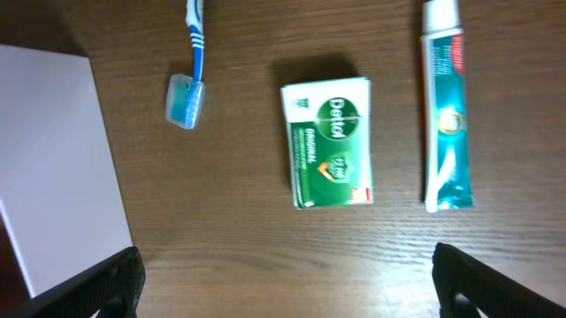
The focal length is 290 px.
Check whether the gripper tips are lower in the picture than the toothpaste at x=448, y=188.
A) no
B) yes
B

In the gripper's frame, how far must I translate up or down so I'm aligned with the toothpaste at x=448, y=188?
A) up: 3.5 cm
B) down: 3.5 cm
B

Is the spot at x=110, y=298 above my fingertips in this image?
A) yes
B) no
B

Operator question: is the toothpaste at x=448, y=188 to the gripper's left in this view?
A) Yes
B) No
B

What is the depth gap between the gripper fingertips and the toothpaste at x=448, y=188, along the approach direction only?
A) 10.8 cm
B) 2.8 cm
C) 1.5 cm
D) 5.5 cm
A

